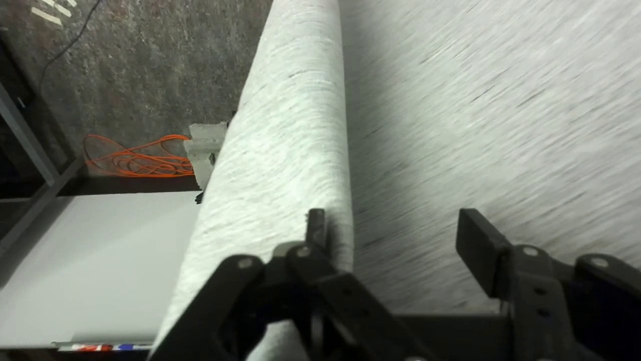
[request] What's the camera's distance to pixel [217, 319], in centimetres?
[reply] Pixel [217, 319] lies at roughly 9.1cm from the camera.
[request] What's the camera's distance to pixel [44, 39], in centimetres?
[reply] Pixel [44, 39] lies at roughly 157.6cm from the camera.
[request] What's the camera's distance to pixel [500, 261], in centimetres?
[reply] Pixel [500, 261] lies at roughly 12.9cm from the camera.
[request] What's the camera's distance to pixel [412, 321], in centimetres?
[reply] Pixel [412, 321] lies at roughly 9.4cm from the camera.
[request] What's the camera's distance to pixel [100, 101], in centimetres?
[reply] Pixel [100, 101] lies at roughly 170.1cm from the camera.
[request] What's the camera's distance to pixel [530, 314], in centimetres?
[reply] Pixel [530, 314] lies at roughly 8.6cm from the camera.
